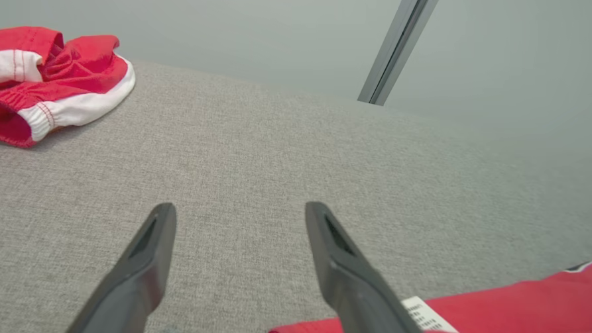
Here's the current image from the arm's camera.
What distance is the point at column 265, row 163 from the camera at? 9.8 in
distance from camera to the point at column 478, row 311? 7.0 in
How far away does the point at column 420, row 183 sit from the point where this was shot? 11.6 in
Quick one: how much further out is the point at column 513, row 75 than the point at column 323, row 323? 24.5 in
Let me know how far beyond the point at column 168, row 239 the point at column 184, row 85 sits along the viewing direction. 9.4 in
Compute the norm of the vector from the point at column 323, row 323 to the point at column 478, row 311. 3.6 in
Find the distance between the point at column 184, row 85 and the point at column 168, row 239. 10.7 in
